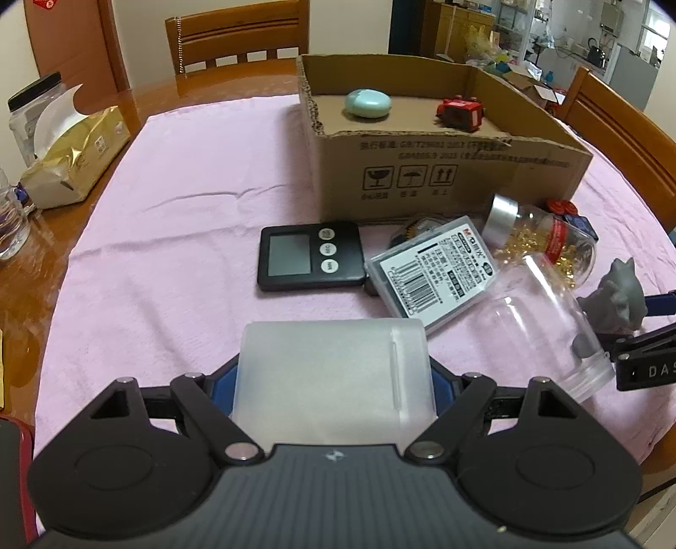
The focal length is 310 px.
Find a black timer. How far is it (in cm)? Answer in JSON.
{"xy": [311, 256], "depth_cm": 20.1}
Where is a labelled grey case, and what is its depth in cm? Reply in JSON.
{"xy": [435, 275], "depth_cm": 18.2}
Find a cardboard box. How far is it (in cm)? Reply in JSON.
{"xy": [444, 169], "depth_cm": 19.6}
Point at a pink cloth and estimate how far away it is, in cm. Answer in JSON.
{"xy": [178, 203], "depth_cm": 24.2}
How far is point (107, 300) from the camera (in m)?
0.184
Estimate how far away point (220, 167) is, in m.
0.271
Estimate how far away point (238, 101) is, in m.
0.365
